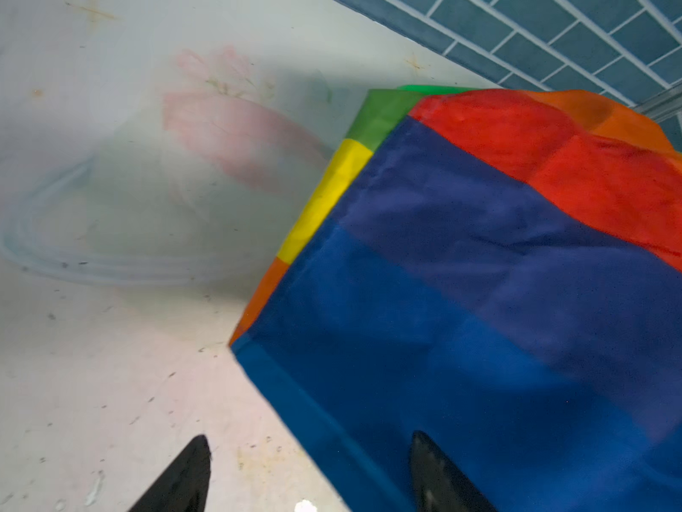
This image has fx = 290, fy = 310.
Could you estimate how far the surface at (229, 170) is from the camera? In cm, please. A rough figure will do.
23 centimetres
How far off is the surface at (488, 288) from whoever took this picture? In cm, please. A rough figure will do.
12 centimetres
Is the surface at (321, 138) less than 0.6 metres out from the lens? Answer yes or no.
yes
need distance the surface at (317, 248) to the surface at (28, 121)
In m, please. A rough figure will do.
0.21 metres
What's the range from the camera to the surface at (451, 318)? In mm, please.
115 millimetres
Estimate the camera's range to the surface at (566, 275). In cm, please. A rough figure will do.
13 centimetres
